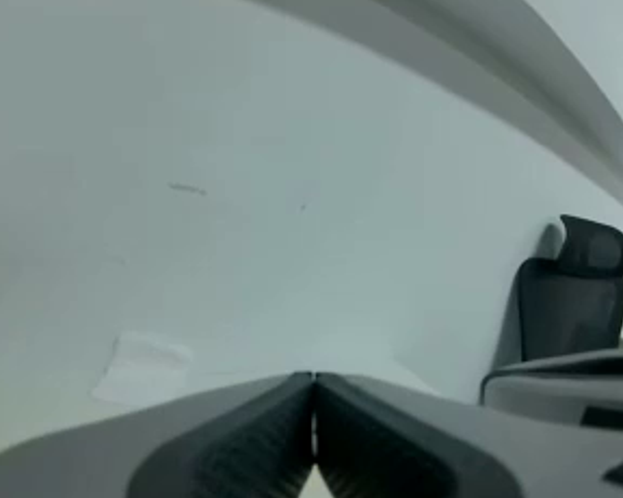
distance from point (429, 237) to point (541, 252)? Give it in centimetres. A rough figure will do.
Close to 55 centimetres.
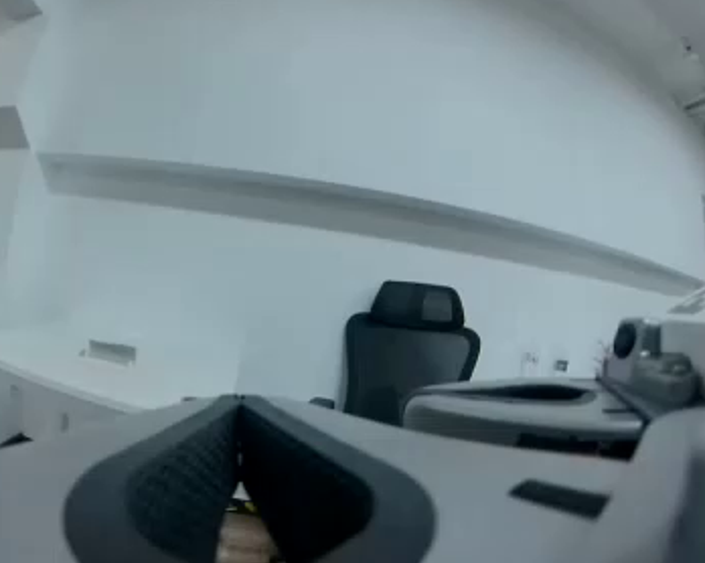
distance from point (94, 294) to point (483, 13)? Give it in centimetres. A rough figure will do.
Close to 265 centimetres.
